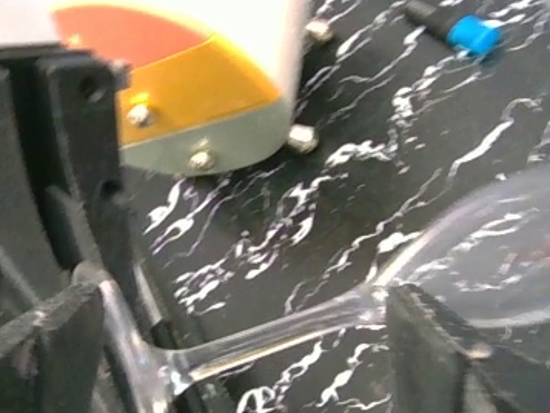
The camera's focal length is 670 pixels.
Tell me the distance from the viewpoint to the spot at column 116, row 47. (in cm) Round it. about 49 cm
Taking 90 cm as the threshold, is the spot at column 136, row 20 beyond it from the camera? no
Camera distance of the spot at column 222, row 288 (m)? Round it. about 0.61 m
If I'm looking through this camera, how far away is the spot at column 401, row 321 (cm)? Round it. about 14 cm
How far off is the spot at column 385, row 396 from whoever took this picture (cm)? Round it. about 47 cm
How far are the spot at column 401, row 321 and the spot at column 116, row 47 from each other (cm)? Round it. about 41 cm
